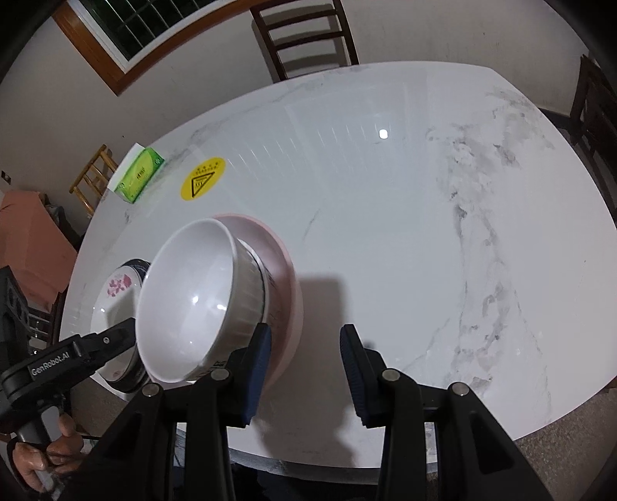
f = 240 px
Question: Tell me the distance from the camera to point (324, 324). (in cm)
Answer: About 20.6 cm

Question: At what distance from the camera does point (473, 114) appear? (in cm)
Answer: About 25.0 cm

Question: Give me the depth of point (404, 400). (in cm)
Answer: About 6.2 cm

Question: What's the distance to point (299, 459) from the camera position? (in cm)
Answer: About 16.0 cm

Question: Check: point (181, 222) nearer than 70 cm to camera? Yes or no?
Answer: Yes

Question: I'd like the distance from the camera to point (418, 291). (in cm)
Answer: About 19.0 cm

